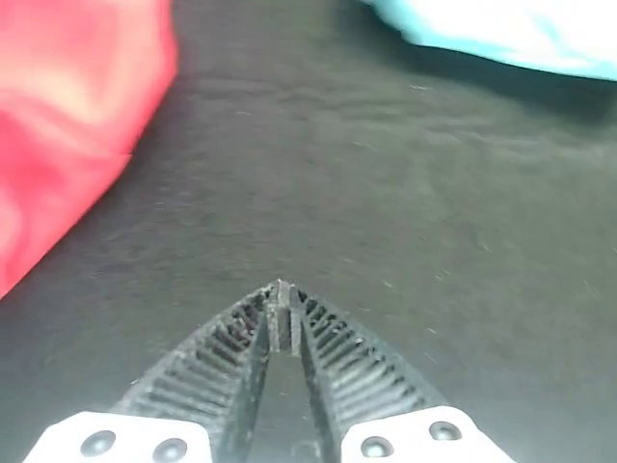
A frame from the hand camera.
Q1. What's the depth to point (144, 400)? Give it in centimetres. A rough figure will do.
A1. 8

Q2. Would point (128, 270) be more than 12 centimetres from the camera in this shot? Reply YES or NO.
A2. YES

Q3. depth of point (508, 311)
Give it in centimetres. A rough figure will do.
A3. 22

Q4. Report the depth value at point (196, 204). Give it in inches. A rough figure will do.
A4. 8

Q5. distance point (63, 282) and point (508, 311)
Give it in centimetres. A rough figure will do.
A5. 21

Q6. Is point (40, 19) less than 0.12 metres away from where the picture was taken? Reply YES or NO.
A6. NO

